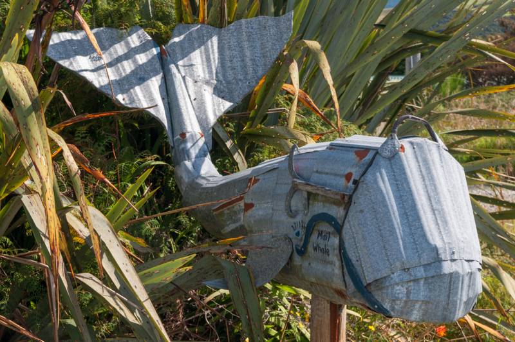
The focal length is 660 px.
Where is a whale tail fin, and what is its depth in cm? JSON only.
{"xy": [189, 55], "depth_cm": 184.1}
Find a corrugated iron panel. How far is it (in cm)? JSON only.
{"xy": [120, 64], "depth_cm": 173.8}
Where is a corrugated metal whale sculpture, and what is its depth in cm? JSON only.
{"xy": [302, 193], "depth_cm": 124.1}
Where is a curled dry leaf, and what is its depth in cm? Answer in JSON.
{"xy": [93, 116], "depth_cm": 126.6}
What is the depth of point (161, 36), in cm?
202.9
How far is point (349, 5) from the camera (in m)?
2.127
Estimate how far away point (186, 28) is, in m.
1.861
